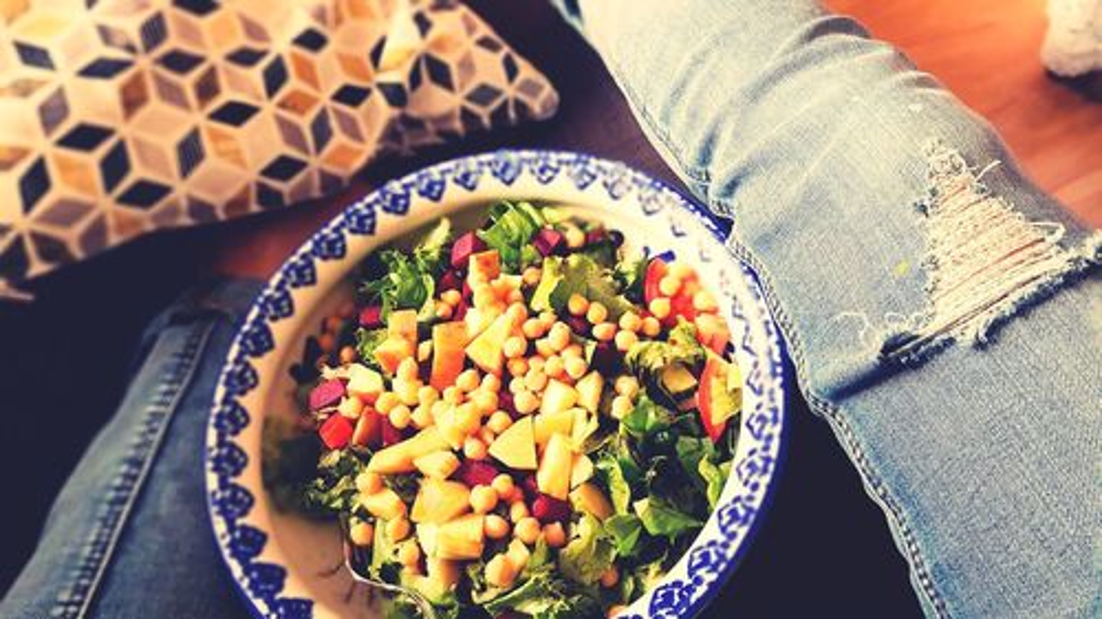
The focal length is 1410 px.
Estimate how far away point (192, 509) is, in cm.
60.5
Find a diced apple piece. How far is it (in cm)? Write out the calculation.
Location: (406, 452)
Edge pixels: (369, 470), (441, 437)
Size in pixels = √((441 − 369)² + (470 − 437)²) = 79 px
True size ≈ 3.0 cm
Distance from the camera = focal length × true size / size in pixels = 1410 × 3.0 / 79 = 53.5 cm
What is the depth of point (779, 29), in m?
0.54
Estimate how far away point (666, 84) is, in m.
0.55
